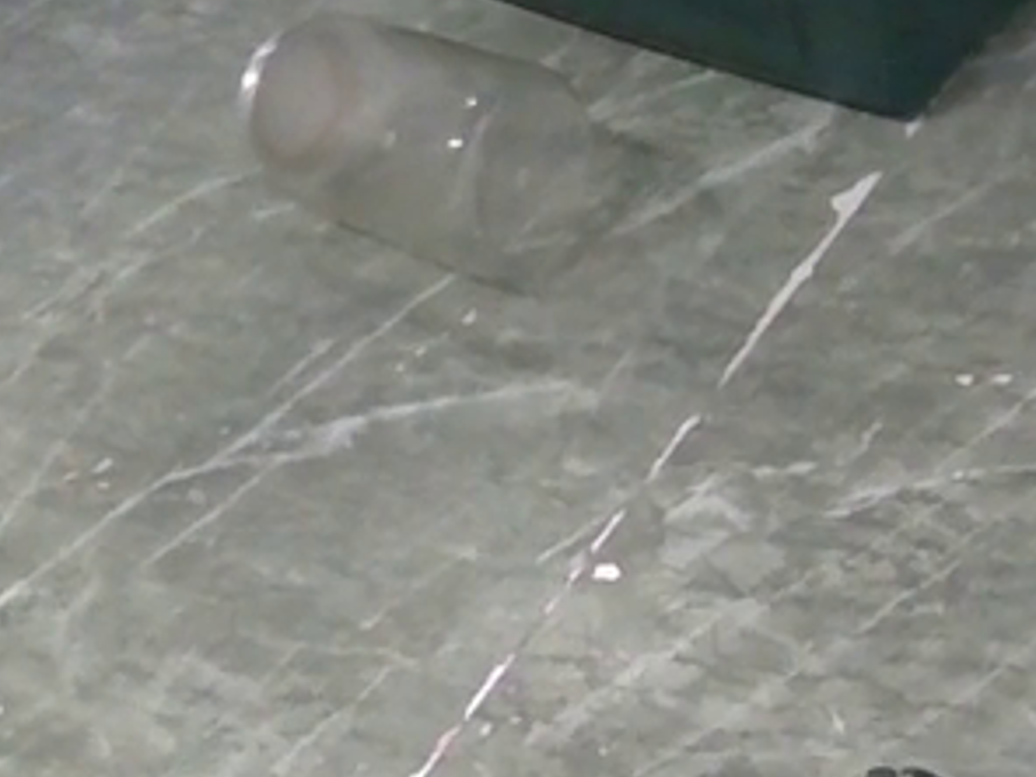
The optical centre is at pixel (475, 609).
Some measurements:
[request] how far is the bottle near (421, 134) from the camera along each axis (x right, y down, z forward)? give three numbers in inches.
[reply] -0.7, -6.2, 19.9
